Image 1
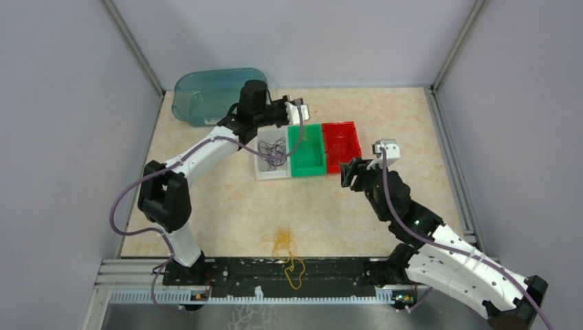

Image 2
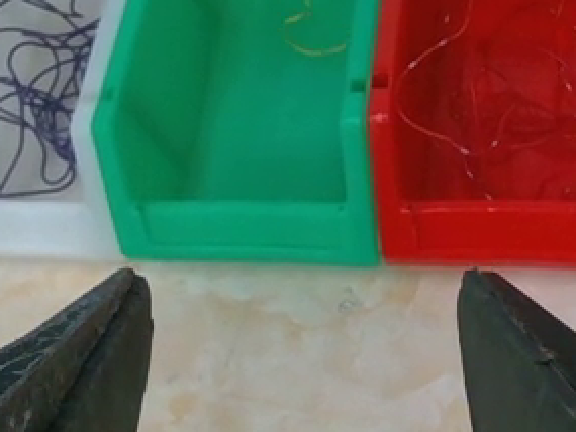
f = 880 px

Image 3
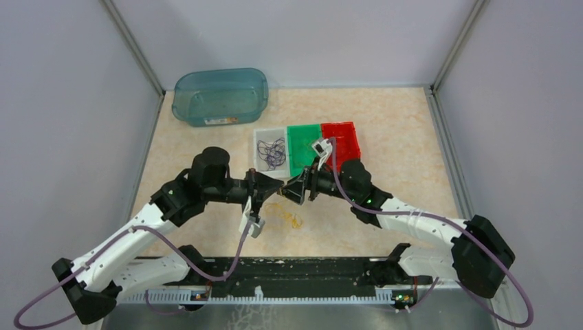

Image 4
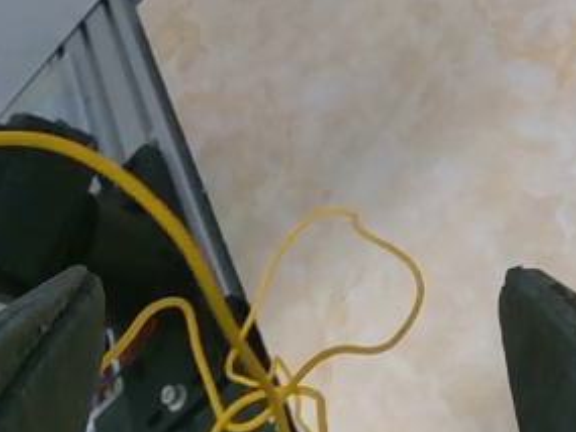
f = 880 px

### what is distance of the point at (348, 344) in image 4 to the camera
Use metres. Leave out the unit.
0.412

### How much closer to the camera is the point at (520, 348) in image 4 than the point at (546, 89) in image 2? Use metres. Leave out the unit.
0.264

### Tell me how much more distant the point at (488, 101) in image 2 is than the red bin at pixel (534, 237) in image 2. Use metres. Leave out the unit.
0.068

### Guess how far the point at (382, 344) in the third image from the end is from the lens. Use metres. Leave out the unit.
0.381

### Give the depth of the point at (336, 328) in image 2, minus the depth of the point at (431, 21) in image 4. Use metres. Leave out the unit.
-0.064

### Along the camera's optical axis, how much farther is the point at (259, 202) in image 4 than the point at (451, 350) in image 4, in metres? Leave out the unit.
0.126

